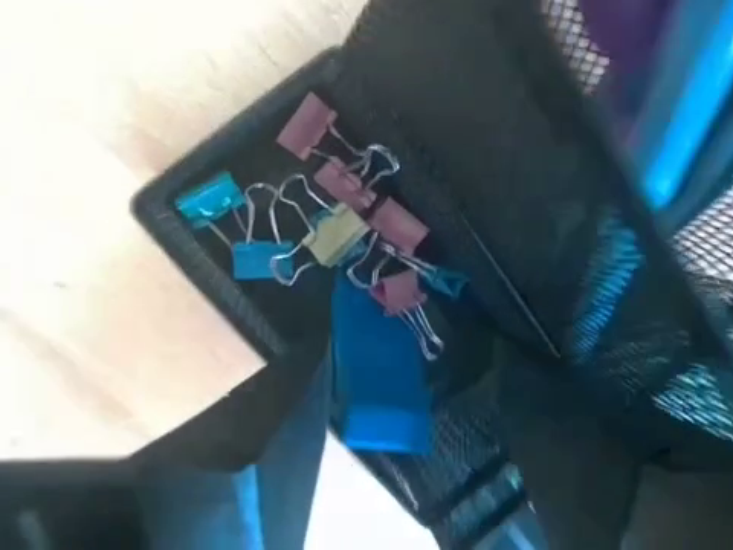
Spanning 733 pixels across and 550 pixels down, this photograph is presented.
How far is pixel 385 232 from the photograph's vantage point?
4.75 inches

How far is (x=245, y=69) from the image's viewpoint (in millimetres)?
127

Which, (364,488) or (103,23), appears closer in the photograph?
(103,23)

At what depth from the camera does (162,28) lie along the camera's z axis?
122mm

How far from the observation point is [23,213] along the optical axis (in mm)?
122

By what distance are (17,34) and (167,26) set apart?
0.109 feet

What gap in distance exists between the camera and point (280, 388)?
0.077 meters

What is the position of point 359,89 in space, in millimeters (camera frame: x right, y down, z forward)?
(-2, -45, 119)

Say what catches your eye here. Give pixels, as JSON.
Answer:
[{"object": "blue block", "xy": [381, 367]}]

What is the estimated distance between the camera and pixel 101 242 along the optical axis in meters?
0.127

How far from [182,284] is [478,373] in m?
0.080

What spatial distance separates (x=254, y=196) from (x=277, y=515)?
0.260 ft

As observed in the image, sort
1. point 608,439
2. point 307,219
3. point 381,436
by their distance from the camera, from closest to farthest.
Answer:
point 608,439
point 381,436
point 307,219

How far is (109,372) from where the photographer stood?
0.132 metres

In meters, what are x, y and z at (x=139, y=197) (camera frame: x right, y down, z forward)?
(-0.052, -0.018, 0.115)

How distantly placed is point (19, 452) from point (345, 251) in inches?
3.99

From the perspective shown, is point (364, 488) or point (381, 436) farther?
point (364, 488)

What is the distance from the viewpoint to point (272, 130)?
0.122 meters
